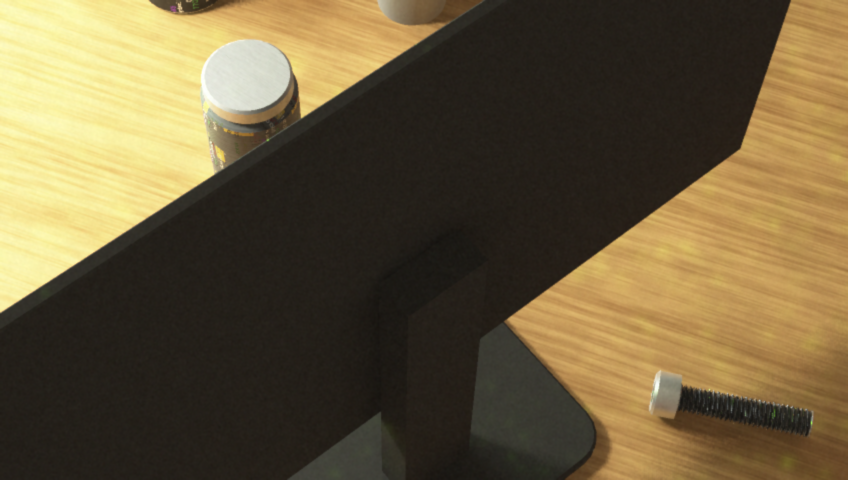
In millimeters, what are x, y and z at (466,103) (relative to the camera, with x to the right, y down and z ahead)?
(20, -65, 786)

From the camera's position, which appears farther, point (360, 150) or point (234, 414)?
point (234, 414)

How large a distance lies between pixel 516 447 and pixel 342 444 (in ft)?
0.388

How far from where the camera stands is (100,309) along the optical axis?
69.5cm

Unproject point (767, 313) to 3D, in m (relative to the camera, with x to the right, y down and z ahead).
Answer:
(0.247, 0.053, 1.180)

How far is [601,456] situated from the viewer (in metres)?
1.124

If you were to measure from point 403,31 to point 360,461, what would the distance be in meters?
0.367

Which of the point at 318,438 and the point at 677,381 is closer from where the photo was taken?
the point at 318,438

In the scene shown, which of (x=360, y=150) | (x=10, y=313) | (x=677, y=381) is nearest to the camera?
(x=10, y=313)

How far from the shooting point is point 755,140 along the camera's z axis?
49.28 inches

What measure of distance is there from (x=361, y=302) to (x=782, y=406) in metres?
0.380

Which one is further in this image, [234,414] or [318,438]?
[318,438]

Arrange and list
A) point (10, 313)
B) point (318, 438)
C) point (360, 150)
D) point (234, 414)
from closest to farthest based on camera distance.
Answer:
1. point (10, 313)
2. point (360, 150)
3. point (234, 414)
4. point (318, 438)

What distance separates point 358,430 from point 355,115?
44.0 cm

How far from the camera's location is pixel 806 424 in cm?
111.3

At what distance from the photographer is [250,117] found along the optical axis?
1.097 m

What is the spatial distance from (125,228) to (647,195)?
391 mm

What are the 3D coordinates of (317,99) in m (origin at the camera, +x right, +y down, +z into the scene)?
(-0.082, -0.108, 1.264)

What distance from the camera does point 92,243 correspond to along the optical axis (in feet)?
3.934

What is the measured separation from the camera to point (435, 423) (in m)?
1.023

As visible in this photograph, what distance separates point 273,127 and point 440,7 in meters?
0.242

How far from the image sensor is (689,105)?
3.258 ft

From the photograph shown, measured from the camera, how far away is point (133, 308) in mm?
714
